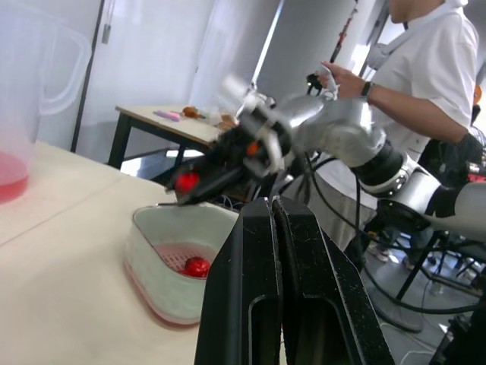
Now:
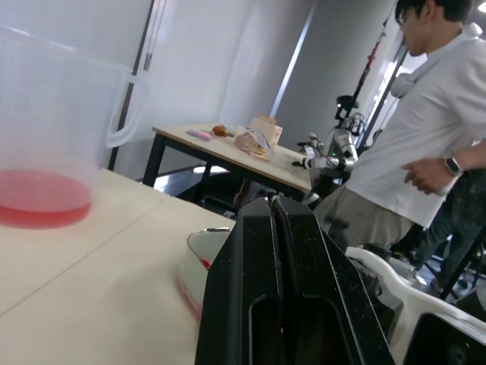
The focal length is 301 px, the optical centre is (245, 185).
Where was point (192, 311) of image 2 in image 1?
[138, 294]
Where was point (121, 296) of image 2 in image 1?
[52, 281]
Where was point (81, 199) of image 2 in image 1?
[13, 174]
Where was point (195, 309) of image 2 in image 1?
[140, 292]
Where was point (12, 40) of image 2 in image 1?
out of view
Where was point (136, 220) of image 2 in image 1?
[84, 199]
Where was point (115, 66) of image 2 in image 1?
[46, 16]
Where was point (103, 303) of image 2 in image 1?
[28, 289]
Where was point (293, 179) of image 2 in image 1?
hidden
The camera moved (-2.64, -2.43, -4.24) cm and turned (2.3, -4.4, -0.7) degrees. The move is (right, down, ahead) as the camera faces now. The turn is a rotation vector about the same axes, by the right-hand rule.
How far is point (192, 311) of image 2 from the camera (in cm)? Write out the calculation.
In image 1: (138, 294)
Lens distortion: small
With the camera's turn undone = (138, 294) rotated by (-2.3, 4.4, 0.7) degrees = (161, 304)
Shift in x = 161 − 192 = -31 px
Pixels from centre = 161 − 245 = -84 px
Depth = (focal length × move right − pixels from centre × move ahead) / shift = (301 × (-2.64) − (-84) × (-4.24)) / (-31) = (-794.64 − 356.16) / (-31) = -1150.8 / (-31) = 37.1 cm
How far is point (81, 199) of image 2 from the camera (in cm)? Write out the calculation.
In image 1: (13, 174)
Lens distortion: too large to triangulate
Estimated depth ≈ 48.0 cm
